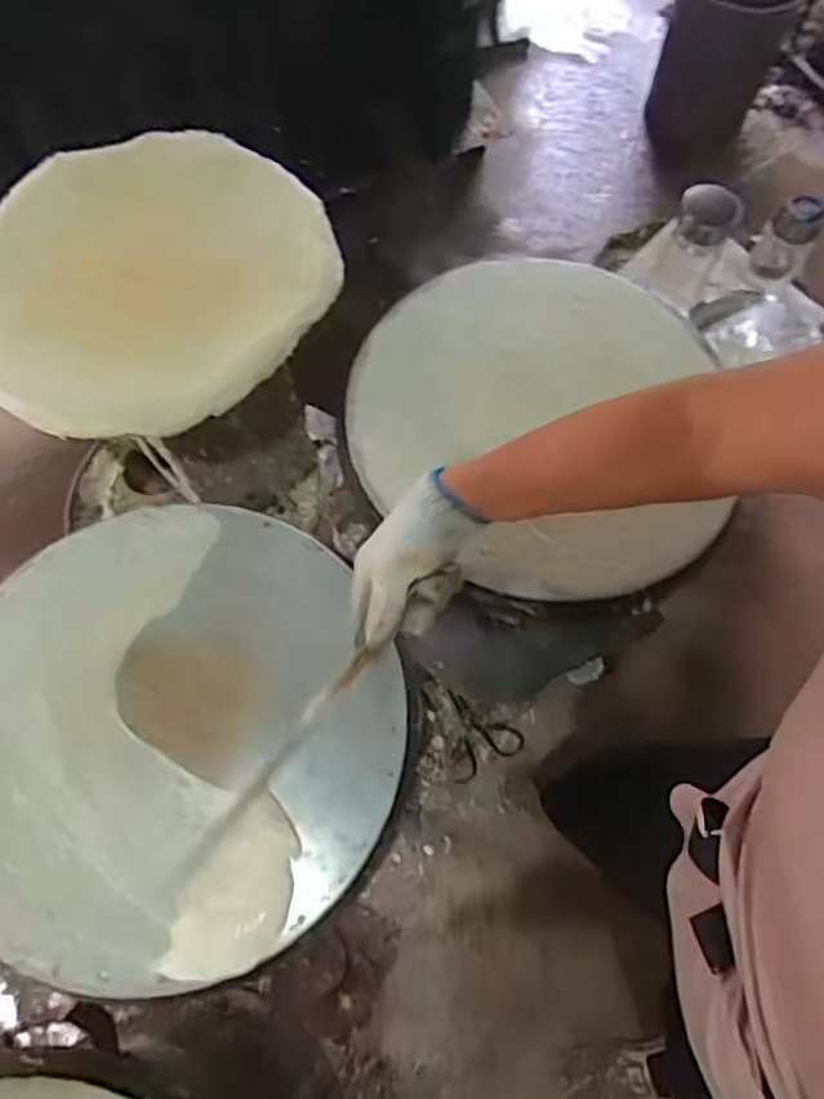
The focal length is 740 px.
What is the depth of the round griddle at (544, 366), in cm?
73.4
